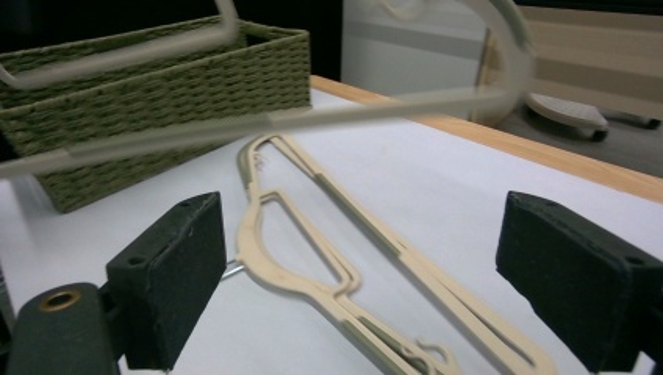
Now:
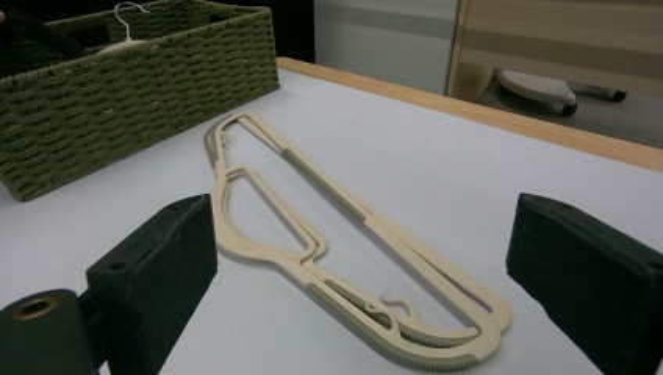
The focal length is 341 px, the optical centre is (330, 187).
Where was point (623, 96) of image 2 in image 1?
[657, 124]
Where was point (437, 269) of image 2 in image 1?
[474, 314]
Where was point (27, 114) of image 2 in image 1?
[75, 130]
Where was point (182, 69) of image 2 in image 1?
[220, 89]
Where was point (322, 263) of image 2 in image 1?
[356, 298]
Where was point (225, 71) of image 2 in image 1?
[261, 91]
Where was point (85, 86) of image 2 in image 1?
[129, 105]
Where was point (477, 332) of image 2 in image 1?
out of view
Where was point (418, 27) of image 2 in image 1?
[446, 47]
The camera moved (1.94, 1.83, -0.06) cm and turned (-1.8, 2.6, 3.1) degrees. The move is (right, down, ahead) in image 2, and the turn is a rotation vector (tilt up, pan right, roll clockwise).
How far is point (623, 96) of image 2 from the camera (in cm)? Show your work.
Match in image 1: (657, 124)
Lens distortion: small
With the camera's turn undone = (657, 124) rotated by (1.8, -2.6, -3.1) degrees = (627, 99)
Shift in x = 627 − 623 = 4 px, too small to triangulate
Depth by eye ≈ 170.2 cm
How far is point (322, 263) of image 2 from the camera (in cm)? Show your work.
Match in image 1: (356, 298)
Lens distortion: small
With the camera's turn undone = (356, 298) rotated by (1.8, -2.6, -3.1) degrees = (346, 285)
Shift in x = 346 − 322 = 24 px
Pixels from centre = 346 − 330 = 16 px
Depth = (focal length × move right − pixels from centre × move ahead) ÷ shift = (341 × 1.94 − 16 × (-0.06)) ÷ 24 = (661.54 − (-0.96)) ÷ 24 = 662.5 ÷ 24 = 27.6 cm
